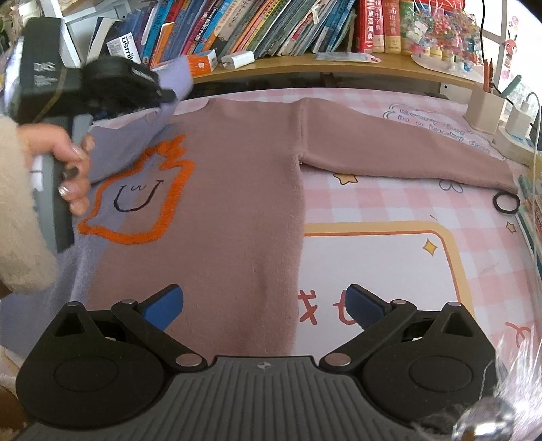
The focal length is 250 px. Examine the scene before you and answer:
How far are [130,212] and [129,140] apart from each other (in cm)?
16.9

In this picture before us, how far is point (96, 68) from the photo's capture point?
11.1 centimetres

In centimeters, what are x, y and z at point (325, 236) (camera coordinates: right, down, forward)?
(5.2, 1.1, 20.4)

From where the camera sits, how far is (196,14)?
0.37 metres

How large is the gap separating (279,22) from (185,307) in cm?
51.0

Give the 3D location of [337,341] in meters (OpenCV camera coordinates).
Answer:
(0.050, 0.079, 0.150)

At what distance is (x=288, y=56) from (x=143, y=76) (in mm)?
398

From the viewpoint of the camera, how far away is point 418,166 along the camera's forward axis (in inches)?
9.05

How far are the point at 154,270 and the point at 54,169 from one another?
0.383 feet

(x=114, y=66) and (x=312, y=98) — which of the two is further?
(x=312, y=98)

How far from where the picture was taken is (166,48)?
1.415ft

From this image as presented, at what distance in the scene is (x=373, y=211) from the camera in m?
0.21

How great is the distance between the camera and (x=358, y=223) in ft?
0.68

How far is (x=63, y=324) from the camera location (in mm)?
61

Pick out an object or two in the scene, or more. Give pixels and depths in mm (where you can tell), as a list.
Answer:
- bookshelf (339, 66): 381 mm
- tabletop (389, 204): 215 mm
- sweater (237, 189): 242 mm
- black ring (505, 202)

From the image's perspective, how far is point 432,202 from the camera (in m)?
0.21

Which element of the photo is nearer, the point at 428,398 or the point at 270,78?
the point at 428,398

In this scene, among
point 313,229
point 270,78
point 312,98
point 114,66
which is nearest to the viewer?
point 114,66
